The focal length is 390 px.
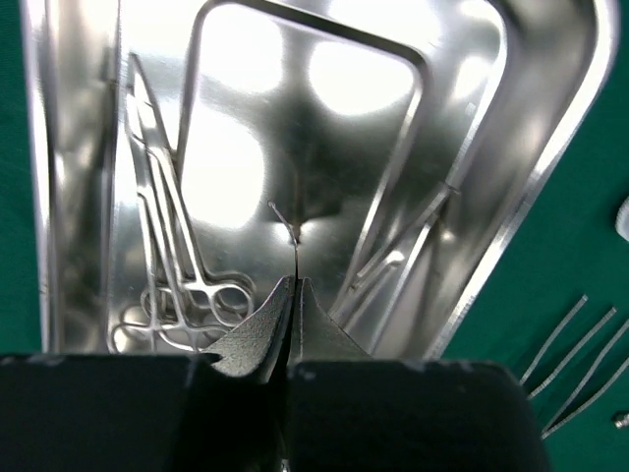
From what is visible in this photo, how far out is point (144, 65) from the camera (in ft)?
0.482

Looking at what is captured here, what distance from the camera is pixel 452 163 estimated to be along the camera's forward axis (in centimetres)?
16.9

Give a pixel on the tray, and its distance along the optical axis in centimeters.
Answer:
(550, 157), 12.5 centimeters

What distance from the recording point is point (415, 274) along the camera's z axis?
0.638 ft

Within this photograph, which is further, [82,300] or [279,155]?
[82,300]

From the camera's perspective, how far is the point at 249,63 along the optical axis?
148 millimetres

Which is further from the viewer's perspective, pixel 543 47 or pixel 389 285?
pixel 389 285

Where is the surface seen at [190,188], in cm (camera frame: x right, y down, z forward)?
(-5.4, -2.3, 17.1)

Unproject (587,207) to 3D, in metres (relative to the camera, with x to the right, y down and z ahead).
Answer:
(0.130, -0.015, 0.180)

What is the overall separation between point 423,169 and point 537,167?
51mm

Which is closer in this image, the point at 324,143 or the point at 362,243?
the point at 324,143

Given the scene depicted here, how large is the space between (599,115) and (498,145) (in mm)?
43

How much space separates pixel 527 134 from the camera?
0.523 feet

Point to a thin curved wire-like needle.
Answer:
(283, 221)

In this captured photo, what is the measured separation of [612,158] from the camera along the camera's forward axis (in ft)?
0.555

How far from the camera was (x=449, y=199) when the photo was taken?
176 mm

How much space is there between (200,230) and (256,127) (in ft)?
0.182

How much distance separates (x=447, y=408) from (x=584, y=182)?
18.7 cm

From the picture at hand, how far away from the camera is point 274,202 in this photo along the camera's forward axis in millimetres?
176
